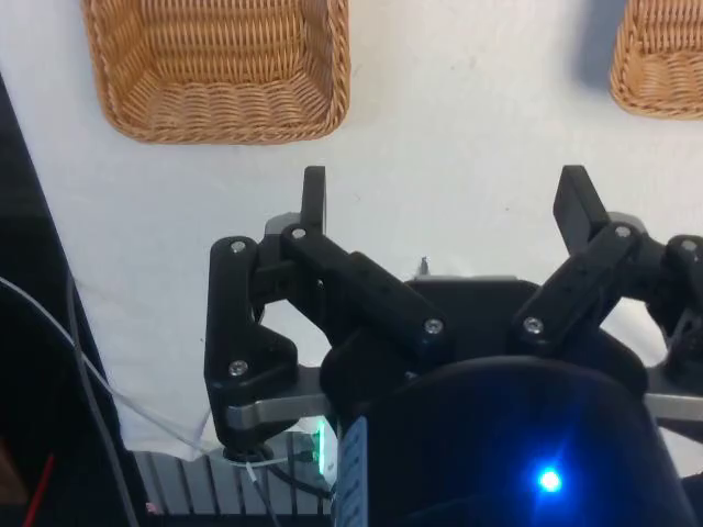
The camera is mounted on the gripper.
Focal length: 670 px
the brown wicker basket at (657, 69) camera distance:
55.7 centimeters.
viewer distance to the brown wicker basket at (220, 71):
56.0 centimeters.
